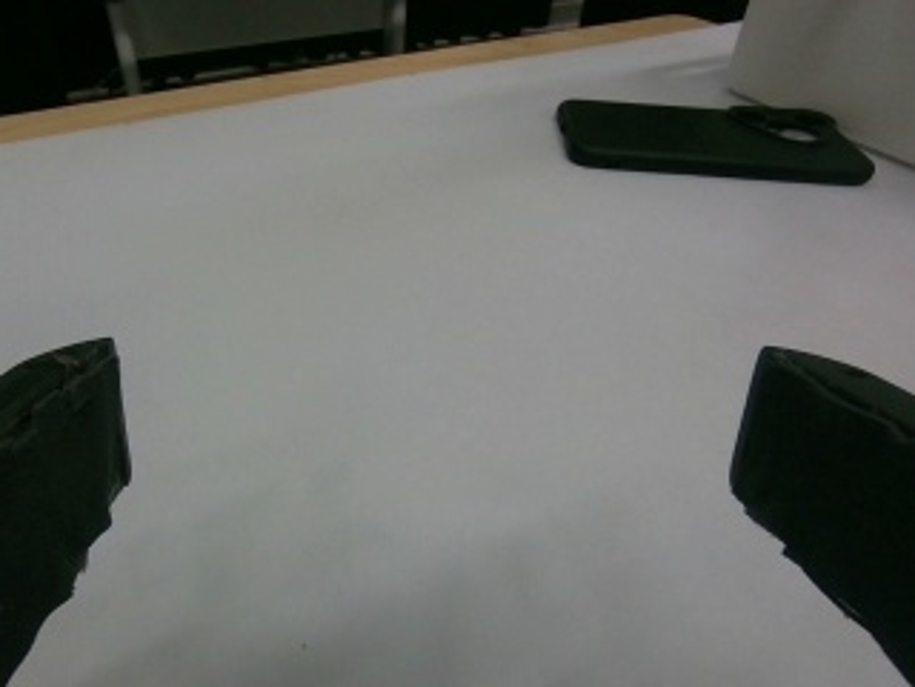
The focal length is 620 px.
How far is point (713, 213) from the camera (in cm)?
30.9
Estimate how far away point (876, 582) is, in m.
0.070
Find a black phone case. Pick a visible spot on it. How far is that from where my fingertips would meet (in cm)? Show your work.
Where the fingertips would meet: at (424, 385), depth ≈ 11.4 cm
Black phone case: at (773, 144), depth ≈ 34.9 cm
Forward = object depth − fingertip depth = 34.9 − 11.4 = 23.5 cm
Right of the fingertips ≈ 21.8 cm
Down from the fingertips ≈ -12.1 cm
Straight-line distance = √(forward² + right² + down²) = √(23.5² + 21.8² + (-12.1)²) = 34.3 cm
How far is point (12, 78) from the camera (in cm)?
149.2
